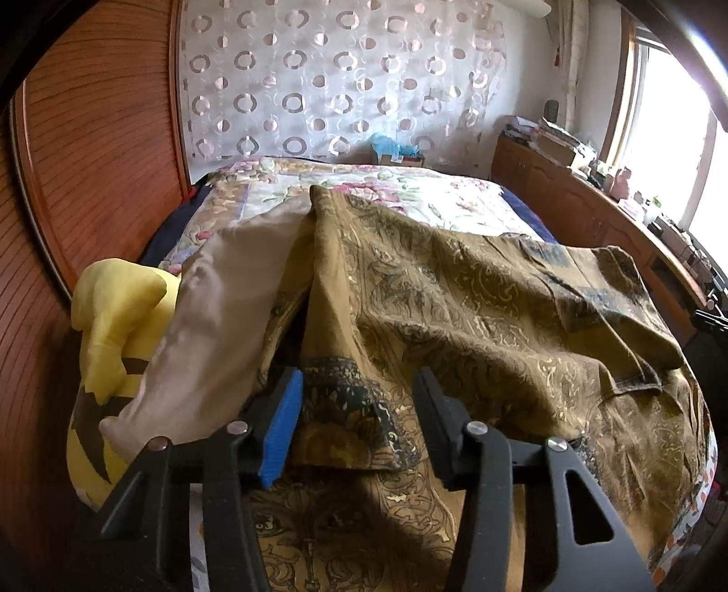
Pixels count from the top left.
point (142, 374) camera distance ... 0.233 metres
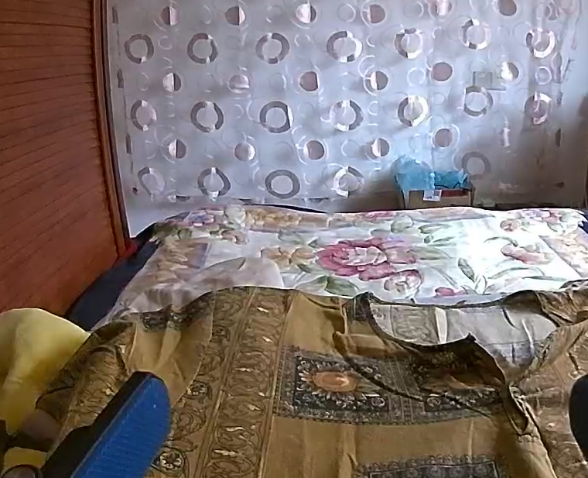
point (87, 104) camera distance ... 1.105 metres
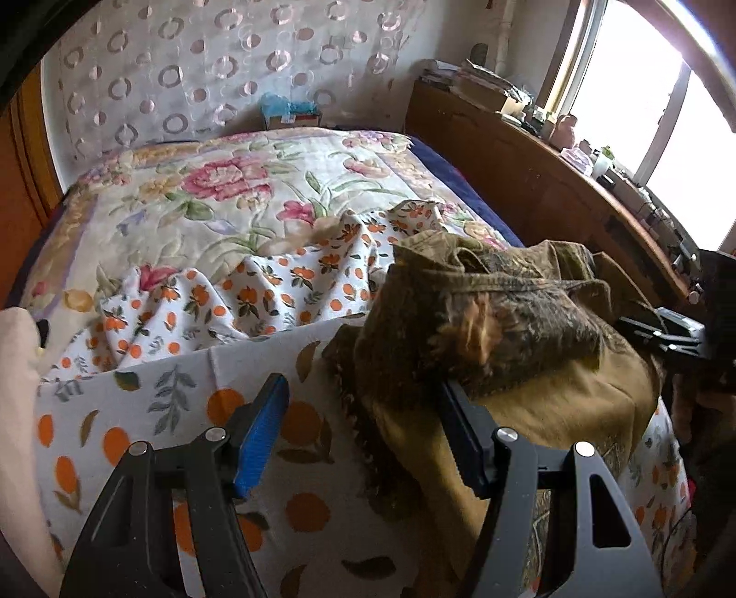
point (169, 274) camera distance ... 0.457 metres
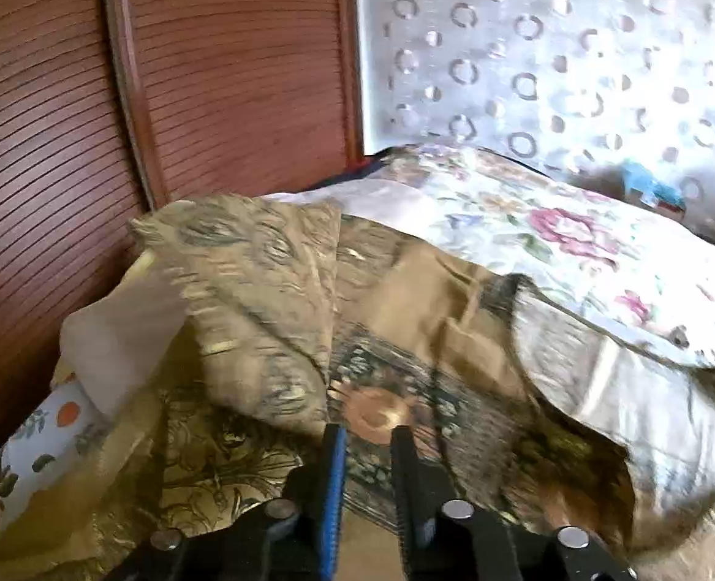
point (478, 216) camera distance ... 0.904 metres
